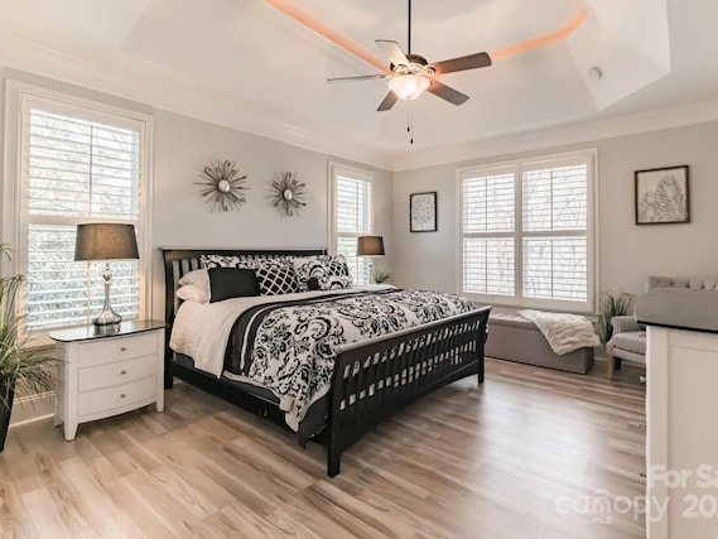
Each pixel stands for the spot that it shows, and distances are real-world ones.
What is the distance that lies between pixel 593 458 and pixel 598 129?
380 centimetres

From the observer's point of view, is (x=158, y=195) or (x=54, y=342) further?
(x=158, y=195)

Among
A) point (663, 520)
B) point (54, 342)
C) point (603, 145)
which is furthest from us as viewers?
point (603, 145)

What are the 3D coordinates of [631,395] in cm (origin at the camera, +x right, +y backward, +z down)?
(252, -348, 117)

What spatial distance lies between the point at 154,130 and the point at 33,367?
7.34 feet

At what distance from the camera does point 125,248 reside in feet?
9.89

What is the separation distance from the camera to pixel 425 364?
3161mm

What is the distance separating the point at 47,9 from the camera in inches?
106

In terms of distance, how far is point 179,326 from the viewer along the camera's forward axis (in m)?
3.53

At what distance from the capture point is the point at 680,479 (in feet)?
4.31

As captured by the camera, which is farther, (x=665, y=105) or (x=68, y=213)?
(x=665, y=105)

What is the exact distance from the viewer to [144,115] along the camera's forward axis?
3.67m

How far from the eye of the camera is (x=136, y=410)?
3315 millimetres

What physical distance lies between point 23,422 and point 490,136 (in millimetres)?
5648

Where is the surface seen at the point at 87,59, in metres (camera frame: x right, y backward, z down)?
(-2.21, -3.26, -1.71)

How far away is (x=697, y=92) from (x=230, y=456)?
5157 mm

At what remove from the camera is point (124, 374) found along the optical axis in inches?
120

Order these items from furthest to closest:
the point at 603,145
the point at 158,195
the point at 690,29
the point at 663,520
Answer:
the point at 603,145, the point at 158,195, the point at 690,29, the point at 663,520

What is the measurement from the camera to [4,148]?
2962 mm

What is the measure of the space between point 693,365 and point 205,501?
7.59 ft

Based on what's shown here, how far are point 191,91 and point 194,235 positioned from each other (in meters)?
1.41

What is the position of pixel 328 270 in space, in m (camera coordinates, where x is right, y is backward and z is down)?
(-0.32, -4.24, 0.01)

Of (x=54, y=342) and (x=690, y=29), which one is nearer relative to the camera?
(x=690, y=29)
